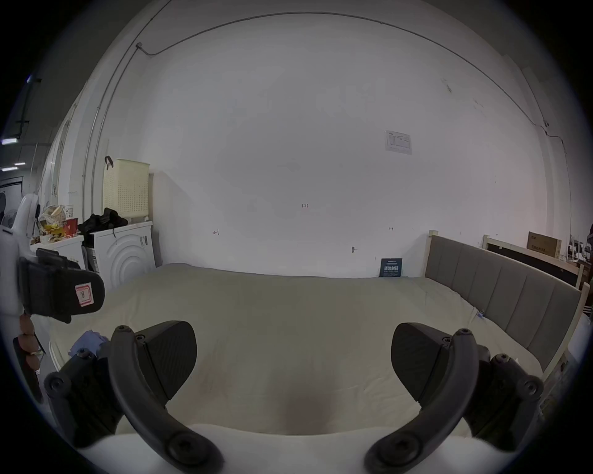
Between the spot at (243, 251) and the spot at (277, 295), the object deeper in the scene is the spot at (243, 251).
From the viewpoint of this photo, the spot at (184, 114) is 106.0 cm away.
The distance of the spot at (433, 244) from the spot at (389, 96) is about 117.5 cm.
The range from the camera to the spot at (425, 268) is 107.3 cm.
